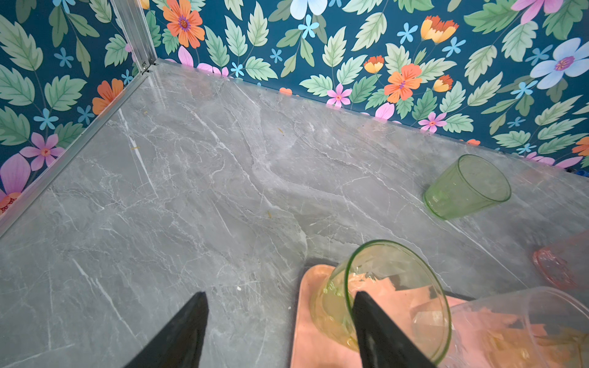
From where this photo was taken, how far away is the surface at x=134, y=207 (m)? 0.303 m
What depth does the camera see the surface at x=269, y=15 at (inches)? 16.1 in
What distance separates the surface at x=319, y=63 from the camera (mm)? 463 mm
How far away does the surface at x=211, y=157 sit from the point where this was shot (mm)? 369 mm
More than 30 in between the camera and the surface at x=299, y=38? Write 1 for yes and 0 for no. 0
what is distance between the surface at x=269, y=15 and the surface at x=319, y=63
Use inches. 5.3 in
